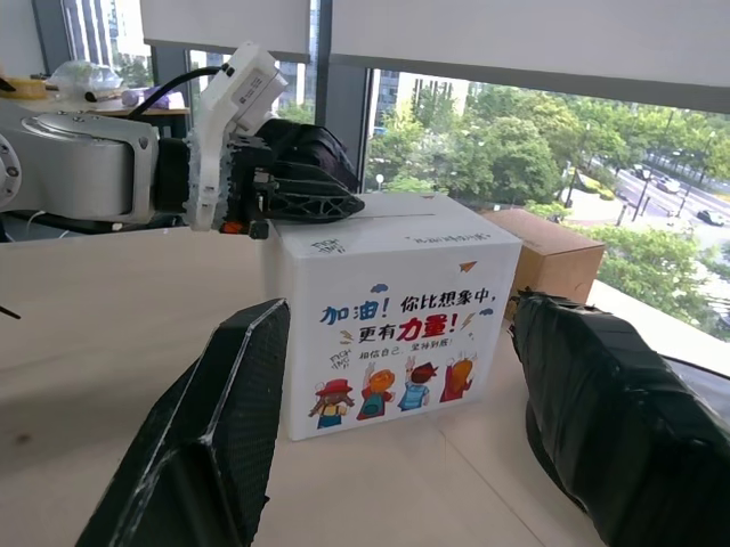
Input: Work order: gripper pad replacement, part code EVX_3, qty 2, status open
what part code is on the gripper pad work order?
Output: The part code is EVX_3.
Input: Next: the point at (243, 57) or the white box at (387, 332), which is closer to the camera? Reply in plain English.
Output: Going with the point at (243, 57).
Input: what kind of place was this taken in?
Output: It's indoors at a light-coloured table next to large windows with blinds, looking out on trees and a road.
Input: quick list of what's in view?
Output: A white box with cartoon kids and Chinese text, a brown cardboard box, a robot arm with a black gripper, two black gripper fingers up close, a table, and windows with blinds.
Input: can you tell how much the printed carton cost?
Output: No, the photo doesn't show what it cost.
